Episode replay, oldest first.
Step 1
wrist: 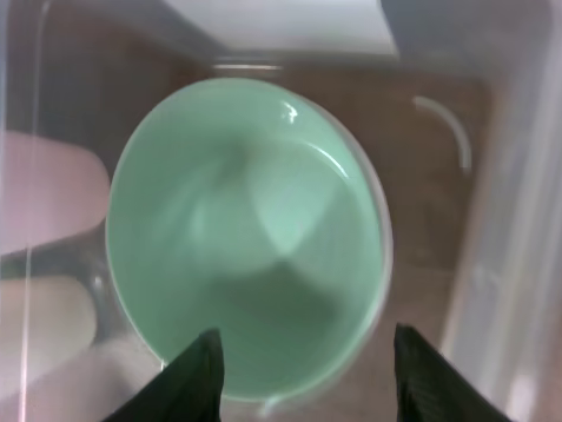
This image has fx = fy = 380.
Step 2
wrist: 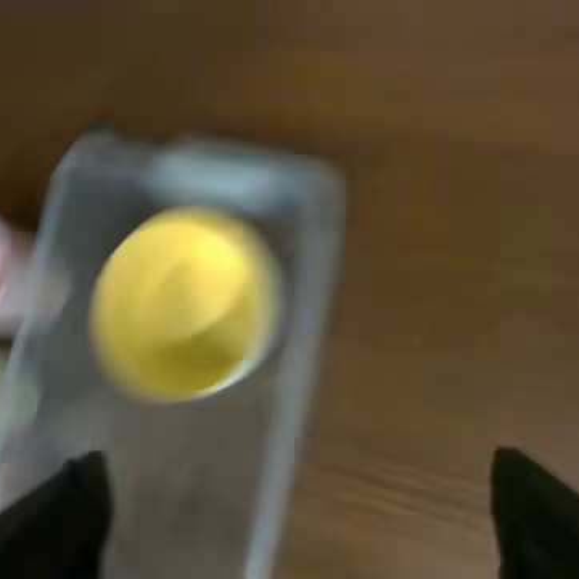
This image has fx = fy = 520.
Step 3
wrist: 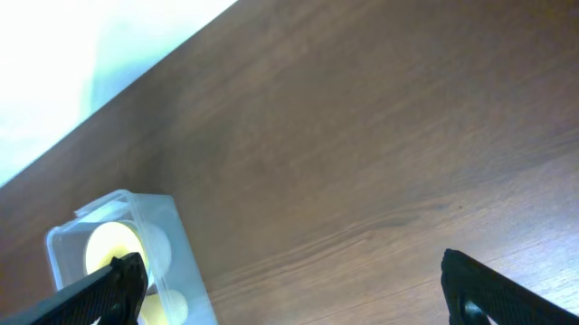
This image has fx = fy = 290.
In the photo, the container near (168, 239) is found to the left of the gripper.
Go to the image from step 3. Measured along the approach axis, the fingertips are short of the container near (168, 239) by 28cm.
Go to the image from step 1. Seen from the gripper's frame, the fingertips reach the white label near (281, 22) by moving 1cm left, 7cm up and 8cm forward.
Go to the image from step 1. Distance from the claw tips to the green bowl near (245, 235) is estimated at 10cm.
